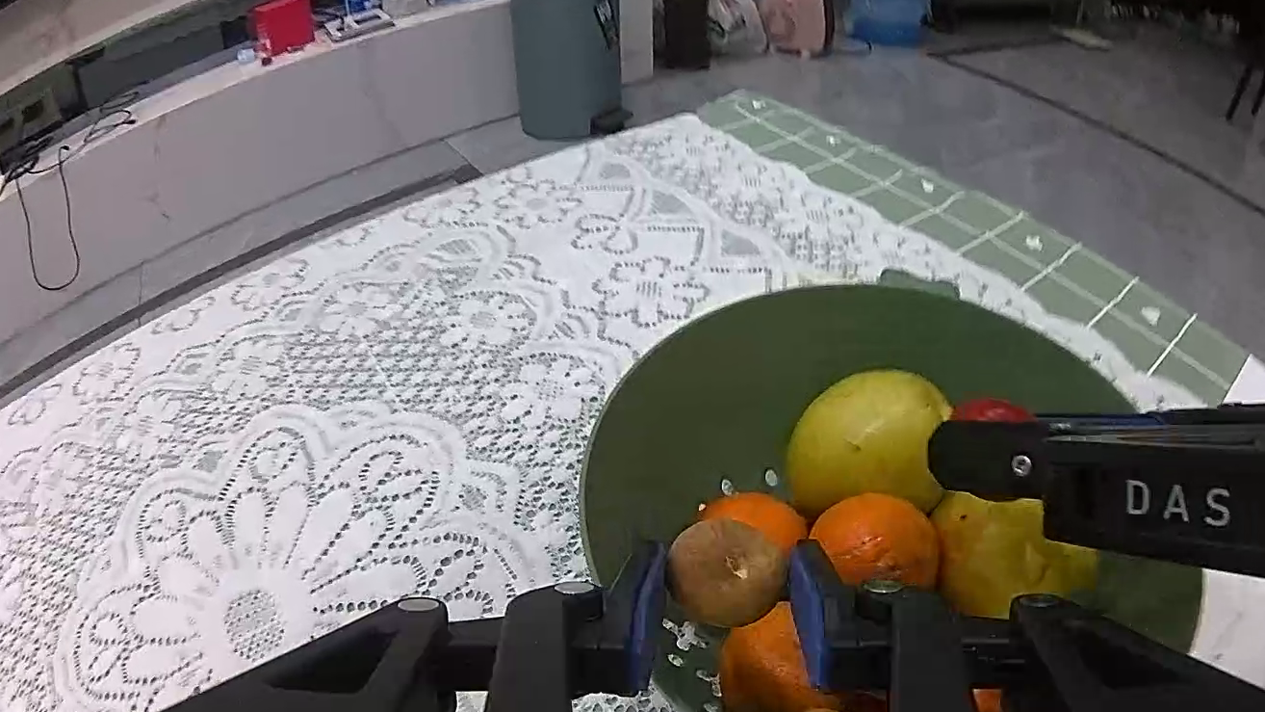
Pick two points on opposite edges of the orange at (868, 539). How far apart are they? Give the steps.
True size ~ 4.3 cm
Opposite edges: (810, 537), (938, 542)
Size in pixels = sqrt((938 - 810)**2 + (542 - 537)**2) = 128 px
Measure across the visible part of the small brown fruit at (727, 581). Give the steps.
True size ~ 2.3 cm
Opposite edges: (727, 519), (727, 627)
Size in pixels = 627 - 519 = 108 px
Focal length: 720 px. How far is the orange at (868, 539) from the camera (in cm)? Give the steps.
Depth = focal length * true size / size in pixels = 720 * 4.3 / 128 = 24.2 cm
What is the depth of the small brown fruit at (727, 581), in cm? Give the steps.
Depth = focal length * true size / size in pixels = 720 * 2.3 / 108 = 15.3 cm
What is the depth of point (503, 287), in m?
0.413
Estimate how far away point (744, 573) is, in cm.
14.7
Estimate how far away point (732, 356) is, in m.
0.268
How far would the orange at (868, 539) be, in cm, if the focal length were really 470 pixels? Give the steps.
Depth = focal length * true size / size in pixels = 470 * 4.3 / 128 = 15.8 cm
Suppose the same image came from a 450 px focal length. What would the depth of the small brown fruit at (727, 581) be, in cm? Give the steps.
Depth = focal length * true size / size in pixels = 450 * 2.3 / 108 = 9.6 cm
